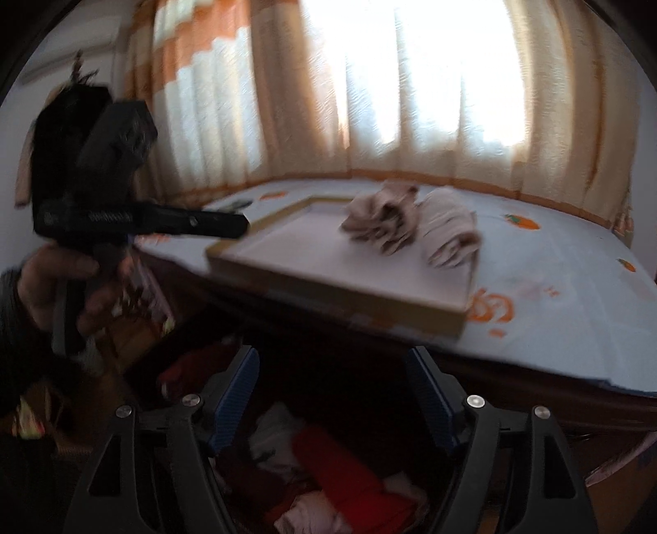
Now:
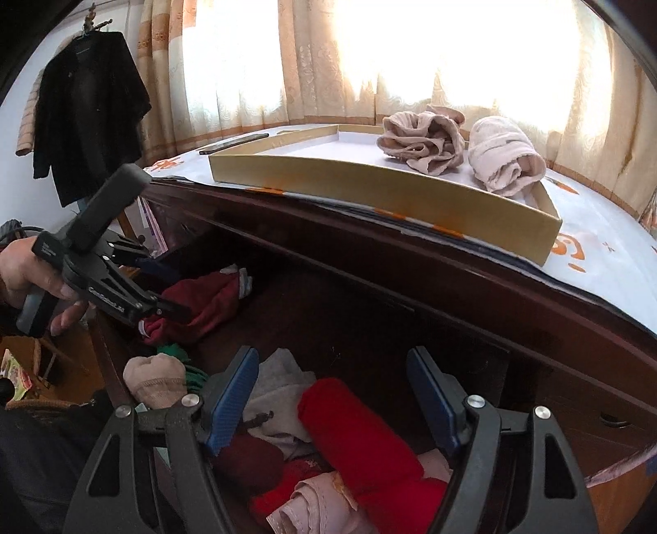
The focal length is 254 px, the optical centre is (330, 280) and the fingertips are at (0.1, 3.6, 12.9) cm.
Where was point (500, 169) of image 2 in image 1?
[441, 247]
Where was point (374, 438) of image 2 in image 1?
[347, 464]
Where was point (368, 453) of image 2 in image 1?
[343, 475]
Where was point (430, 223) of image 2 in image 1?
[371, 317]
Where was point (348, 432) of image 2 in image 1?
[329, 461]
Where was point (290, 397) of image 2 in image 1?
[286, 438]
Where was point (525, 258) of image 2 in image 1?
[442, 337]
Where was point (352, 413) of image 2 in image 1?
[331, 447]
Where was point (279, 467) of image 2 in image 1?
[281, 489]
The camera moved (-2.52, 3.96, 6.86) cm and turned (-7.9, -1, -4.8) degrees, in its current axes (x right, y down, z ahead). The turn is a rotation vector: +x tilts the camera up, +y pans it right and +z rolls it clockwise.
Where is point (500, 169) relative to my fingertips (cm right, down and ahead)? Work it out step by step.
In image 1: (441, 247)
Lens distortion: too large to triangulate
Depth by eye ≈ 16.9 cm
Right of the camera ≈ 14.8 cm
Down from the camera ≈ -9.7 cm
From the fingertips = (right, down, depth) - fingertips = (14.8, -9.7, 16.9) - (0.1, 3.6, 12.9) = (14.7, -13.3, 4.0) cm
Would the fingertips close on that exact spot? no
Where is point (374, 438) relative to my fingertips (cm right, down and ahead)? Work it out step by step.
In image 1: (347, 464)
Lens distortion: too large to triangulate
Depth by eye ≈ 15.8 cm
Right of the camera ≈ 3.2 cm
Down from the camera ≈ 11.5 cm
From the fingertips = (right, down, depth) - fingertips = (3.2, 11.5, 15.8) - (0.1, 3.6, 12.9) = (3.1, 7.9, 2.9) cm
Would the fingertips close on that exact spot? no
